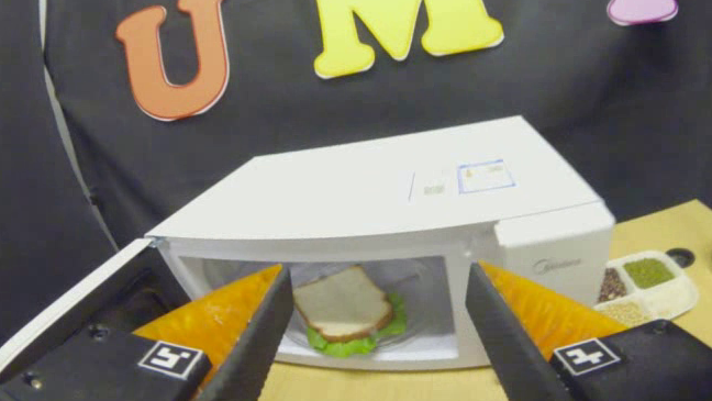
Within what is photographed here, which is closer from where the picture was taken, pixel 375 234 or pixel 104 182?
pixel 375 234

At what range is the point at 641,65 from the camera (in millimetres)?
455

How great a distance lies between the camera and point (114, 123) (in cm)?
74.0

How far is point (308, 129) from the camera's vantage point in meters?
0.66

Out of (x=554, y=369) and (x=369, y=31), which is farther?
(x=369, y=31)

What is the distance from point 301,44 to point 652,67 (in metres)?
0.70

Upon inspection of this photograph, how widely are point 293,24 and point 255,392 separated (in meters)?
0.66

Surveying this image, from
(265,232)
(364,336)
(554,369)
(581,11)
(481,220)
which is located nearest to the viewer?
(554,369)

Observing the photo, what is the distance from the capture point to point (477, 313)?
132 mm

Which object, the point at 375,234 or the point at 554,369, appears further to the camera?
the point at 375,234

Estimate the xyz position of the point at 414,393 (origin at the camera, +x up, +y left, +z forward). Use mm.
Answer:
(-251, -61, 335)

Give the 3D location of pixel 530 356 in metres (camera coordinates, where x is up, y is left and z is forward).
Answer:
(-0.052, -0.047, 0.081)

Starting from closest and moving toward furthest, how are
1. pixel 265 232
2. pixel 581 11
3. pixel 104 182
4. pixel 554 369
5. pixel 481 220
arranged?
pixel 554 369
pixel 481 220
pixel 265 232
pixel 581 11
pixel 104 182

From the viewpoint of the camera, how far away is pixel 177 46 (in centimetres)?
62.5

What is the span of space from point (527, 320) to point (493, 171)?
230 mm

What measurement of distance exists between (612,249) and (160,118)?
95.4 centimetres

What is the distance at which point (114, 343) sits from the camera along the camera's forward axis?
0.07 metres

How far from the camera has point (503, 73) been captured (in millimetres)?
543

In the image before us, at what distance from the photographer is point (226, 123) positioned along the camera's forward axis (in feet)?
2.24

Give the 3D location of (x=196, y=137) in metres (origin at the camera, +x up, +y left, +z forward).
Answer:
(0.144, 0.357, 0.710)

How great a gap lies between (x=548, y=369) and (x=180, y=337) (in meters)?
0.10

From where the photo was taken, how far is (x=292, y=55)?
59.8 centimetres

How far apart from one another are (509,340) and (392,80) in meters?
0.58
